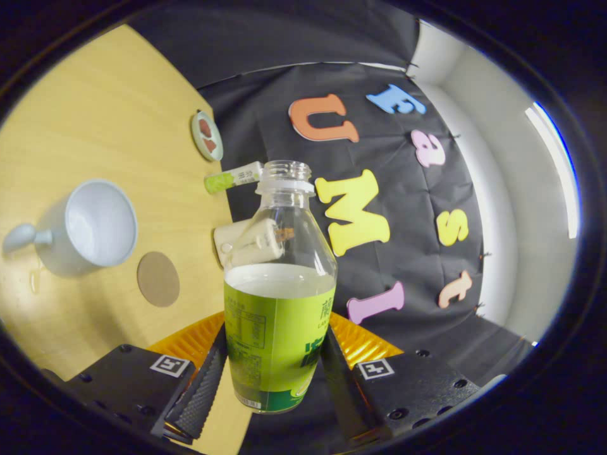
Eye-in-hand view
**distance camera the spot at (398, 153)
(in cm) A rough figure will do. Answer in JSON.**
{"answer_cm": 81}

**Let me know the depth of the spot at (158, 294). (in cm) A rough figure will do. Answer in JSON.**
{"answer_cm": 26}

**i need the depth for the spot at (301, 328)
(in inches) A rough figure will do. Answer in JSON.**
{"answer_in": 3}

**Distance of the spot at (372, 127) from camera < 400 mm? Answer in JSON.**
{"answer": false}

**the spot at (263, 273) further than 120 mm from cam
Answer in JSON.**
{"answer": false}

